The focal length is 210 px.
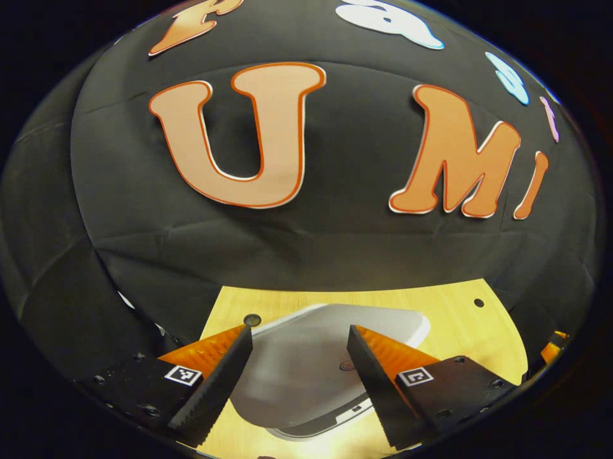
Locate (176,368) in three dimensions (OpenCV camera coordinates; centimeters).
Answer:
(-6.1, 7.4, 6.0)

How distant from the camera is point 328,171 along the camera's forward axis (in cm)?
35.8

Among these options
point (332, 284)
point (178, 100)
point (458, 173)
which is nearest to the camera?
point (178, 100)

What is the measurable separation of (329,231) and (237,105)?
347mm

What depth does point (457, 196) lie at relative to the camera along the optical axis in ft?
1.250

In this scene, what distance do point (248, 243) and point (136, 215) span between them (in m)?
0.312

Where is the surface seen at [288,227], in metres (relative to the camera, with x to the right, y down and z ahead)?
(-0.040, -0.006, 0.447)

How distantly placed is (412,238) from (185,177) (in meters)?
0.557

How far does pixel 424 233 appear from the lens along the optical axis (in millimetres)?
464

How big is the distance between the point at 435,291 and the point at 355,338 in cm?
76.1

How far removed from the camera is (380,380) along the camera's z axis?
0.070 metres

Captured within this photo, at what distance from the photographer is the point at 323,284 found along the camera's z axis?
2.056 ft

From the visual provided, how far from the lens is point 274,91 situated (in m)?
0.240

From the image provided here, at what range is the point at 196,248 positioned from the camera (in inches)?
18.79

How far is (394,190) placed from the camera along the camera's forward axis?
38.5cm

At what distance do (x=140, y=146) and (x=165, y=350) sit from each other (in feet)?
2.975

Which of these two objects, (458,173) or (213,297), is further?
(213,297)

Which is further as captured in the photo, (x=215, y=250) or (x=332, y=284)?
(x=332, y=284)

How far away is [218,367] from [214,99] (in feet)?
1.330

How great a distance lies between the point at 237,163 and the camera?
0.349m

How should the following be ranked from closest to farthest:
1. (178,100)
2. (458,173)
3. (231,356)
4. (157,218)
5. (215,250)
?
1. (231,356)
2. (178,100)
3. (458,173)
4. (157,218)
5. (215,250)

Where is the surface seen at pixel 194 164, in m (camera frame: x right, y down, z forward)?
(-0.221, -0.149, 0.346)

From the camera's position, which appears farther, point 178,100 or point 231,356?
point 178,100
